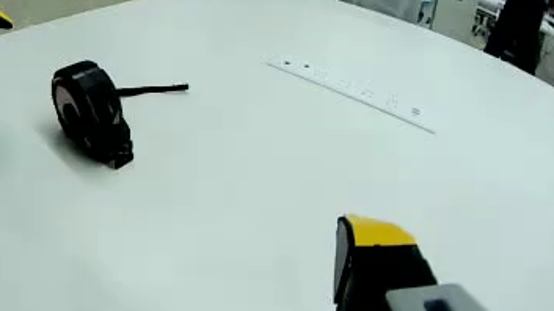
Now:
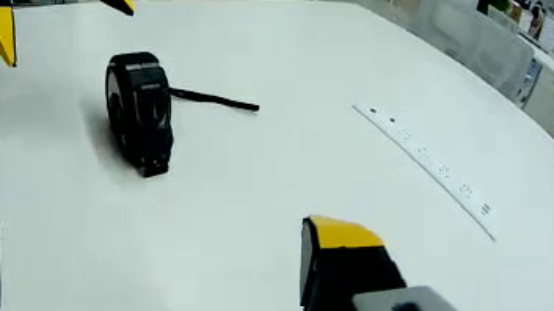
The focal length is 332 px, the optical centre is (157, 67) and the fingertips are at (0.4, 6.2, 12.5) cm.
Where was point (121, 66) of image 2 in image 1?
[68, 78]
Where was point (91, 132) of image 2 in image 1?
[51, 144]
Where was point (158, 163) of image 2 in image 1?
[123, 153]
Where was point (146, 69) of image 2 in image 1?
[91, 74]
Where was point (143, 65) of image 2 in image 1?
[86, 71]
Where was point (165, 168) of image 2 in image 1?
[131, 156]
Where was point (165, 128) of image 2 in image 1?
[119, 122]
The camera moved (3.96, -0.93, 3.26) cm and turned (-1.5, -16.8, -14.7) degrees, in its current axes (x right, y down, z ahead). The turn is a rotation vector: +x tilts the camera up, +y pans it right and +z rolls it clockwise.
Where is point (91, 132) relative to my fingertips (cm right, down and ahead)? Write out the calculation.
In image 1: (51, 144)
Lens distortion: too large to triangulate
Depth ≈ 33.4 cm
Right of the camera ≈ -6.8 cm
Down from the camera ≈ 6.8 cm
From the fingertips = (right, down, depth) − fingertips = (-6.8, 6.8, 33.4) − (0.4, 6.2, 12.5) = (-7.2, 0.6, 20.9) cm
Between the fingers? no
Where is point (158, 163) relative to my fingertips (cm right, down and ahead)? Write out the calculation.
In image 1: (123, 153)
Lens distortion: small
With the camera's turn undone = (123, 153) rotated by (1.5, 16.8, 14.7) degrees = (200, 145)
Disparity in x = 200 − 158 = 42 px
Pixels from centre = 200 − 157 = 43 px
Depth = (focal length × move right − pixels from centre × move ahead) ÷ disparity = (332 × 3.96 − 43 × 3.26) ÷ 42 = (1314.72 − 140.18) ÷ 42 = 1174.54 ÷ 42 = 28.0 cm
Right of the camera ≈ 0.1 cm
Down from the camera ≈ 8.3 cm
From the fingertips = (right, down, depth) − fingertips = (0.1, 8.3, 28.0) − (0.4, 6.2, 12.5) = (-0.3, 2.1, 15.5) cm
Between the fingers? no
